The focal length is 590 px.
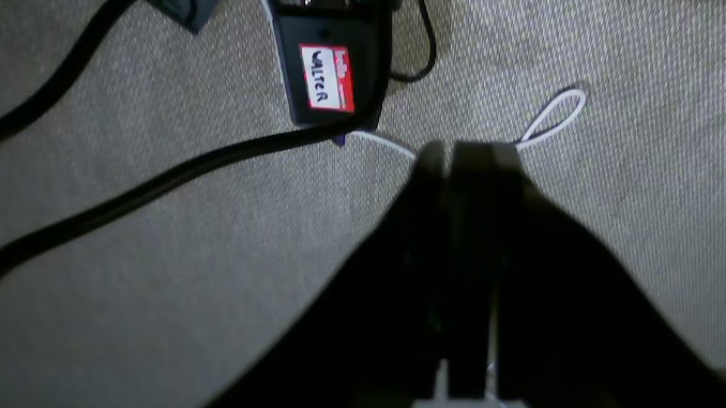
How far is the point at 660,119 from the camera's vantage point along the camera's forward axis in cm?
54.8

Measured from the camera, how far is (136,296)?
0.847 metres

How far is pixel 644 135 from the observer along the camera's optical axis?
1.850 ft

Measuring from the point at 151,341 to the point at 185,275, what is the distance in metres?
0.170

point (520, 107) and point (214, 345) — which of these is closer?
point (520, 107)

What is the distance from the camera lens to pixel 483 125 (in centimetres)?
59.3

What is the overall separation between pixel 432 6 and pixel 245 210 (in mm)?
327

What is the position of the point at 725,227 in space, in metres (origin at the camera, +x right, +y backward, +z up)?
(0.423, -0.622, -0.026)

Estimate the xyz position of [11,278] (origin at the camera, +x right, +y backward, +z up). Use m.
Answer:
(-0.445, -0.857, -0.100)

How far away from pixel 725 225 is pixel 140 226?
0.690 meters

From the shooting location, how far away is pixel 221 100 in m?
0.622

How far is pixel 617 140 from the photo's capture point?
1.882 feet

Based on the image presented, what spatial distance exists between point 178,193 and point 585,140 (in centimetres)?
45.3

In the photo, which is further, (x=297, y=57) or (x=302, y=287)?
(x=302, y=287)

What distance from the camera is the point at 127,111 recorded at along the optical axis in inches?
25.52

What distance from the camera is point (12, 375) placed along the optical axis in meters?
1.022

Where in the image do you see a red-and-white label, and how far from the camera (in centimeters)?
[328,78], 54.3 centimeters

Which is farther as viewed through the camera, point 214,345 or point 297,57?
point 214,345
